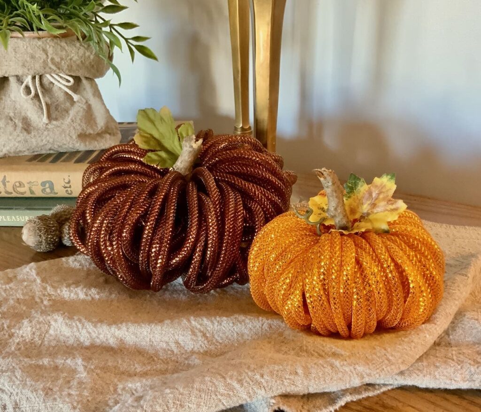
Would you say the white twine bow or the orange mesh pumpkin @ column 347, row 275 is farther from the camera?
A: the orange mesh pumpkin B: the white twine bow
B

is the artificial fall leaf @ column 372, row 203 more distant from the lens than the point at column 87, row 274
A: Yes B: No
B

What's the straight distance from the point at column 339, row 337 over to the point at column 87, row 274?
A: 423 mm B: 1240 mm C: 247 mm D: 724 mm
C

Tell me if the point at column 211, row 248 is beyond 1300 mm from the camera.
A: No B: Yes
A

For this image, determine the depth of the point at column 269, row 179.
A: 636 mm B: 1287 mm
A

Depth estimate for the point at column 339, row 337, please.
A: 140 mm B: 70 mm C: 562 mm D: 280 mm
C

